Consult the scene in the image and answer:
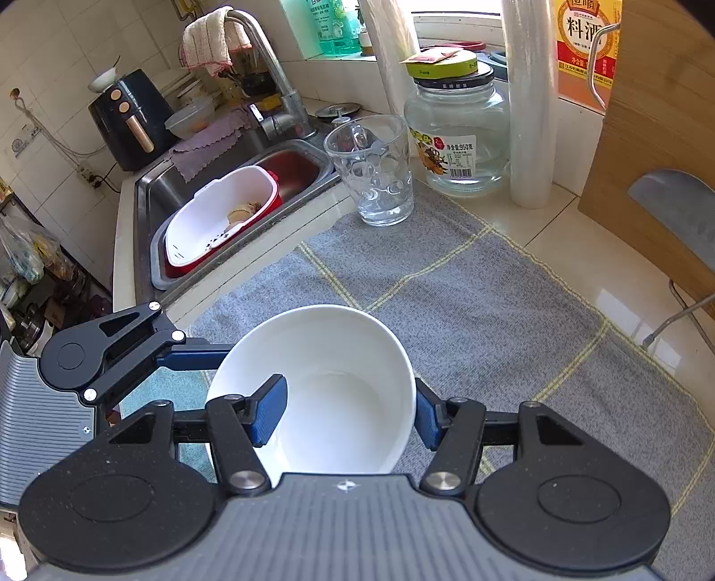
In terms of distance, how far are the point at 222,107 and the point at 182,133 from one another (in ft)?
0.620

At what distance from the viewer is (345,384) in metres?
0.160

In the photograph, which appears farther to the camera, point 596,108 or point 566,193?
point 566,193

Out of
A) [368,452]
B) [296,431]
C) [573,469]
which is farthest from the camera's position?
[296,431]

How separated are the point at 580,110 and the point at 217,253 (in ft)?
1.460

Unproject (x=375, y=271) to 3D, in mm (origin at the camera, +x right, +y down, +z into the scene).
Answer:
(26, -32, 301)

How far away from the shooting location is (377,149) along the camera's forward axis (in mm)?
261

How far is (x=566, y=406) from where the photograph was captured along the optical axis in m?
0.188

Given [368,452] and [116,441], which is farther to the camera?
[368,452]

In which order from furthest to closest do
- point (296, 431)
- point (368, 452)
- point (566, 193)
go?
point (566, 193)
point (296, 431)
point (368, 452)

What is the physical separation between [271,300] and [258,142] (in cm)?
66.4

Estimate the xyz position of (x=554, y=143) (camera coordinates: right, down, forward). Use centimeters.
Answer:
(19.6, -15.3, 24.0)

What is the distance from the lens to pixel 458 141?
0.277 meters

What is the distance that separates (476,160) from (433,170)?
5.2 centimetres

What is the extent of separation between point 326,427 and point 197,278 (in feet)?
1.015

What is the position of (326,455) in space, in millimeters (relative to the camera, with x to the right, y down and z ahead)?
(-9, 69, 144)

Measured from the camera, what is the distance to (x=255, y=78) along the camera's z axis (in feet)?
2.344

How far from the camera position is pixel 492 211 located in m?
0.313

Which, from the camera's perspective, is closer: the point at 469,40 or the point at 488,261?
the point at 488,261

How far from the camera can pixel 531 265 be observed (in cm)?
25.8

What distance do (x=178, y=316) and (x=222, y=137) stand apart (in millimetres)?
677

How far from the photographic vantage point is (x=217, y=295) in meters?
0.359

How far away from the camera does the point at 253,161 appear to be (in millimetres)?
559
